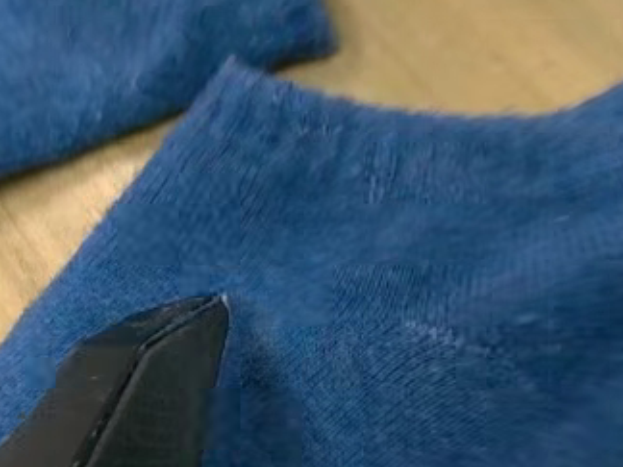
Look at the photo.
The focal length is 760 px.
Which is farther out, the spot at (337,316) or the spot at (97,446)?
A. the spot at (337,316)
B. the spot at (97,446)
A
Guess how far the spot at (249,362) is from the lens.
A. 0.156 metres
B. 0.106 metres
B
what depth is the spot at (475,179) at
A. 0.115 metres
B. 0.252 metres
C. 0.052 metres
A
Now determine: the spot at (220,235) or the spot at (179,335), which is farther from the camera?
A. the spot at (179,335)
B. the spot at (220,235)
B
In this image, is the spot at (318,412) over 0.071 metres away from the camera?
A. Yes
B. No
A
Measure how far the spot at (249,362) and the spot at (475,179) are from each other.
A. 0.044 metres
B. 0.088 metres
A
